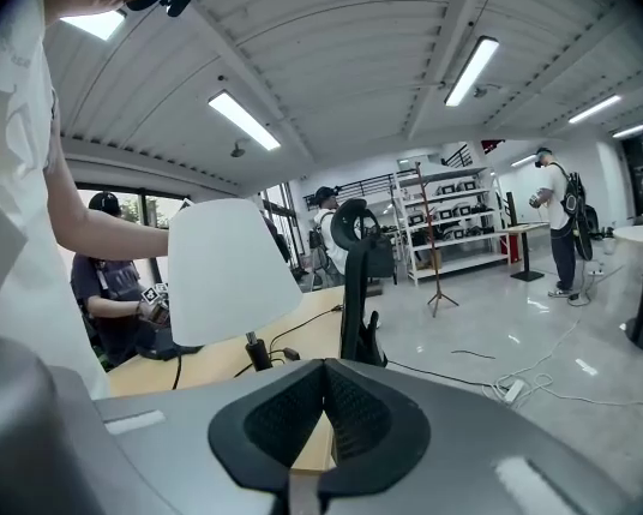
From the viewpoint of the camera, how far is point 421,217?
9.513ft

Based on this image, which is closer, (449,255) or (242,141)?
(242,141)

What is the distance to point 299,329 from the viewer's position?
614 mm

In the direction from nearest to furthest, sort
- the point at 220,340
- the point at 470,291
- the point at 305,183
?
the point at 220,340, the point at 470,291, the point at 305,183

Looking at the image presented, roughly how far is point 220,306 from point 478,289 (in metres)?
2.880

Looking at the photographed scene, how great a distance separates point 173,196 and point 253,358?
3.495m

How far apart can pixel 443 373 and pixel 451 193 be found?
2.880 meters

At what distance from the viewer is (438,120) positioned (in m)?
2.563

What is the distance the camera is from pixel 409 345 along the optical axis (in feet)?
4.671

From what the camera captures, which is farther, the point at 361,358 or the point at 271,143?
the point at 271,143

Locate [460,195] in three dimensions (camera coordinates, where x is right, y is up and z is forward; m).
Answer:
(2.385, 1.115, 2.616)

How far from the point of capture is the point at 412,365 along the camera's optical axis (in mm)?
1167

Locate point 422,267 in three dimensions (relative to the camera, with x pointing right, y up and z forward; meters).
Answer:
(1.838, -0.157, 3.026)

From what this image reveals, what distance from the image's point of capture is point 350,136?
2960 mm

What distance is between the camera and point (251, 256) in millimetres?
217

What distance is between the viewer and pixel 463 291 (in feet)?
6.811

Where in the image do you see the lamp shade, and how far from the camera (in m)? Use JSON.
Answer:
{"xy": [226, 268], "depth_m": 0.194}

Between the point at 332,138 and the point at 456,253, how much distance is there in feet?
11.315
